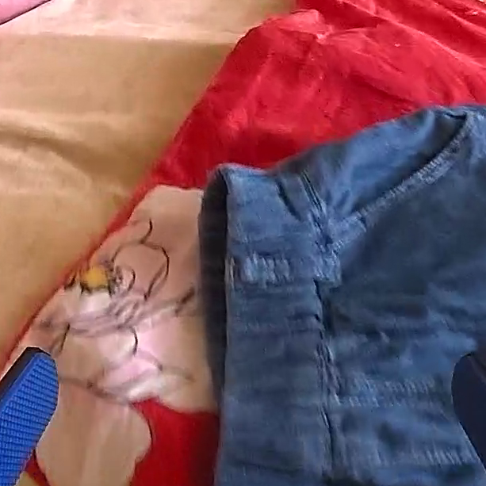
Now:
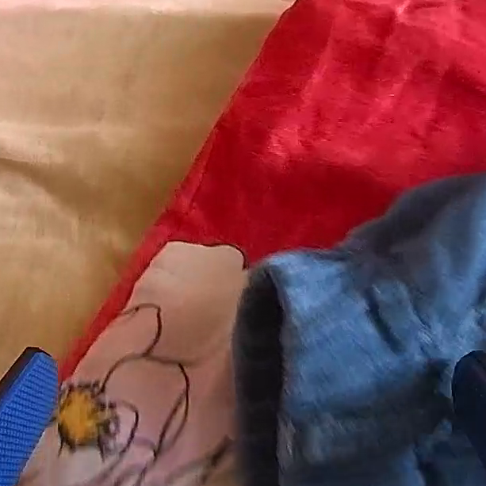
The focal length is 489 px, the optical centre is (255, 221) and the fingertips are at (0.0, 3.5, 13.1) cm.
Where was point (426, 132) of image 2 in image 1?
[334, 114]
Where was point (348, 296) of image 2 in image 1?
[266, 182]
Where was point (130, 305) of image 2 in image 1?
[130, 220]
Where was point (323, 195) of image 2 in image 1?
[261, 151]
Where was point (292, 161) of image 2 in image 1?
[242, 131]
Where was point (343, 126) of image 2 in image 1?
[277, 110]
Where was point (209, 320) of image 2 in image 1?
[184, 226]
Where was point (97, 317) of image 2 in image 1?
[106, 231]
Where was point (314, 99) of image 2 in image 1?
[257, 92]
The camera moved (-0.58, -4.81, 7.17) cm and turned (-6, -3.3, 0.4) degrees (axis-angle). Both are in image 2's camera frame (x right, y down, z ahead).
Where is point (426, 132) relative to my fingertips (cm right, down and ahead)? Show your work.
In image 1: (334, 114)
Lens distortion: significant, but it mostly cancels in the depth
Corrected for the turn = (334, 114) rotated by (6, 3.3, -0.4) degrees = (365, 57)
Disparity in y = 57 - 132 = -75 px
Pixels from centre = 57 - 221 = -164 px
Depth = (focal length · move down - pixels from centre · move ahead) / disparity = (489 · (-4.81) - (-164) · 7.17) / (-75) = (-2352.09 - (-1175.88)) / (-75) = -1176.21 / (-75) = 15.7 cm
Right of the camera ≈ 5.7 cm
Down from the camera ≈ -3.0 cm
From the fingertips = (right, down, depth) - fingertips = (5.7, -3.0, 15.7) - (0.0, 3.5, 13.1) = (5.7, -6.5, 2.6) cm
Between the fingers? no
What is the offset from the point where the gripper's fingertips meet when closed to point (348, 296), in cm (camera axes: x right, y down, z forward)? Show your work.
In image 1: (266, 182)
Lens distortion: small
Corrected for the turn = (266, 182) rotated by (6, 3.3, -0.4) degrees = (294, 129)
Disparity in y = 129 - 296 = -167 px
Pixels from centre = 129 - 221 = -92 px
Depth = (focal length · move down - pixels from centre · move ahead) / disparity = (489 · (-4.81) - (-92) · 7.17) / (-167) = (-2352.09 - (-659.64)) / (-167) = -1692.45 / (-167) = 10.1 cm
Right of the camera = (x - centre x) · depth / focal length = (348 - 255) · 10.1 / 489 = 1.9 cm
Down from the camera = (y - centre y) · depth / focal length = (296 - 221) · 10.1 / 489 = 1.5 cm
From the fingertips = (right, down, depth) - fingertips = (1.9, 1.5, 10.1) - (0.0, 3.5, 13.1) = (1.9, -2.0, -3.0) cm
Between the fingers? no
